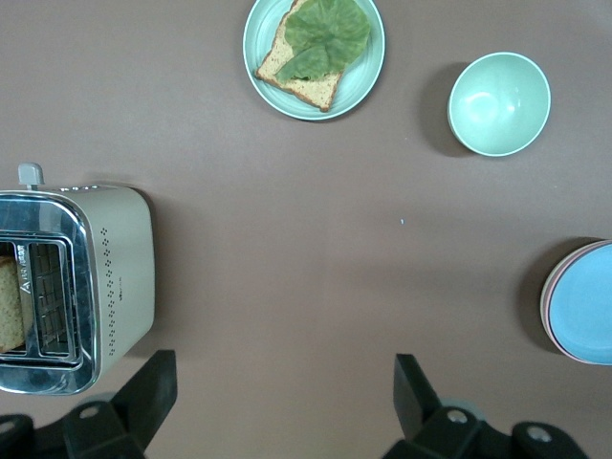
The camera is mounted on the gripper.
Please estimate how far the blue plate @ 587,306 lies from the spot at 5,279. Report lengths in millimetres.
The distance is about 797 millimetres.
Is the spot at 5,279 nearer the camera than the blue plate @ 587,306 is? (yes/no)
yes
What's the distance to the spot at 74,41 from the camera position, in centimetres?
It's roughly 54.5 centimetres from the lens.
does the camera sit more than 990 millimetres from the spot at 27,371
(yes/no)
no
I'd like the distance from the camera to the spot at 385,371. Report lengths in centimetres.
The camera is 62.1 centimetres from the spot at 385,371.
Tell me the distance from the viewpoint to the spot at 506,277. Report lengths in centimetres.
The depth is 58.8 centimetres.
